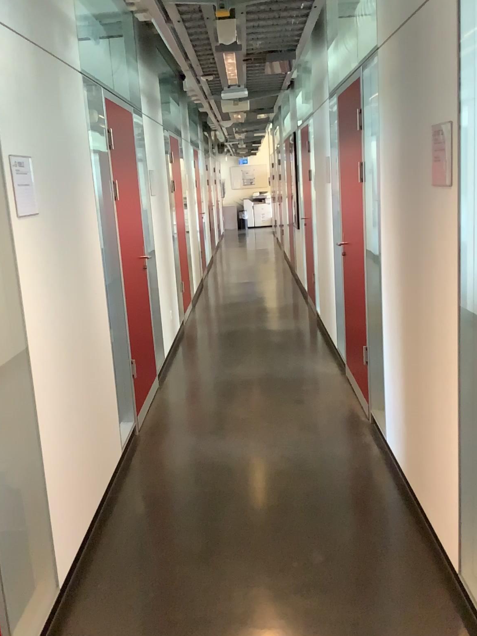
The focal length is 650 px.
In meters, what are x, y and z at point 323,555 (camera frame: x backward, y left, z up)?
(-2.75, -0.35, -0.99)

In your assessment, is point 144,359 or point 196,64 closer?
point 196,64

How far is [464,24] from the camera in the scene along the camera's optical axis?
207 centimetres

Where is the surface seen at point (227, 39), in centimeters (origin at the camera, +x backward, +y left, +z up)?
(-324, 5, 140)

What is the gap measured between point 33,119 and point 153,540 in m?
1.88

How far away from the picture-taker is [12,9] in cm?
232

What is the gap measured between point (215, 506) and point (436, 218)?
174cm

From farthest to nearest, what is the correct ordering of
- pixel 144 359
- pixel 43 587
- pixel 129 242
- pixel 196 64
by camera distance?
pixel 144 359 → pixel 129 242 → pixel 196 64 → pixel 43 587

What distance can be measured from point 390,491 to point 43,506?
171cm

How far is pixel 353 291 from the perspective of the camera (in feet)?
13.9

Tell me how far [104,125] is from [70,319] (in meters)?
1.39

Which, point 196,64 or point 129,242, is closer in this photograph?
point 196,64

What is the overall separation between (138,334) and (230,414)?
0.87 m

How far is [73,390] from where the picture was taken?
289 cm

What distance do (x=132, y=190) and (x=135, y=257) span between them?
0.47m

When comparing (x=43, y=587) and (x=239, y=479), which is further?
(x=239, y=479)

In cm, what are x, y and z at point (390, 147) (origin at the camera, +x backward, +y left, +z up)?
(-297, -69, 78)

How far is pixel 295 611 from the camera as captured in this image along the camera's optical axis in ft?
7.88

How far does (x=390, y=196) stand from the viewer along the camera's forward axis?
3.03m

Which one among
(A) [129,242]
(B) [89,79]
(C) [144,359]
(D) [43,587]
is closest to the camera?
(D) [43,587]

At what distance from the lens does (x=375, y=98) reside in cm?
325

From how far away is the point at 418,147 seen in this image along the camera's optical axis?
2.55 m

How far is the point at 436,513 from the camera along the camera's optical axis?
267cm
